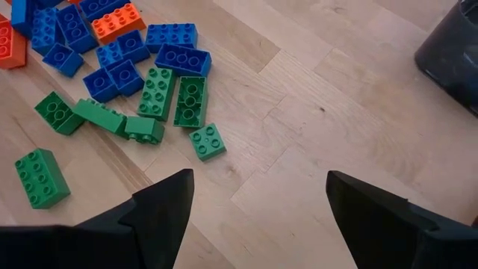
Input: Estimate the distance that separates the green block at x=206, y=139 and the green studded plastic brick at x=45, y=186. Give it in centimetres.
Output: 19 cm
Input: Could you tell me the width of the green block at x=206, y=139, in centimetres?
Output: 3 cm
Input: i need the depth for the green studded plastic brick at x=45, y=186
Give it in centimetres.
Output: 27 cm
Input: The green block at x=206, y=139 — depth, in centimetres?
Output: 27 cm
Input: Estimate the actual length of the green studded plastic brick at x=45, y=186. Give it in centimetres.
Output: 7 cm
